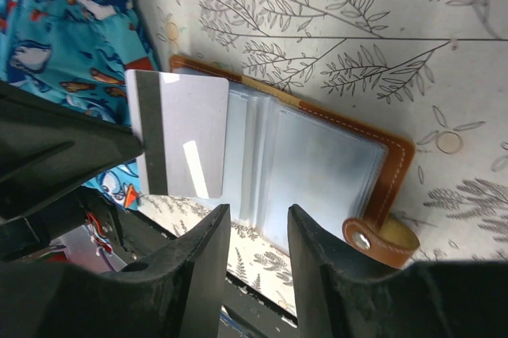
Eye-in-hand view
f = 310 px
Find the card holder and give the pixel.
x=331, y=169
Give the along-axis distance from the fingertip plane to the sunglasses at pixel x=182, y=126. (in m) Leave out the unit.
Not in view
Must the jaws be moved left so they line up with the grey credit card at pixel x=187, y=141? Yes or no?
Yes
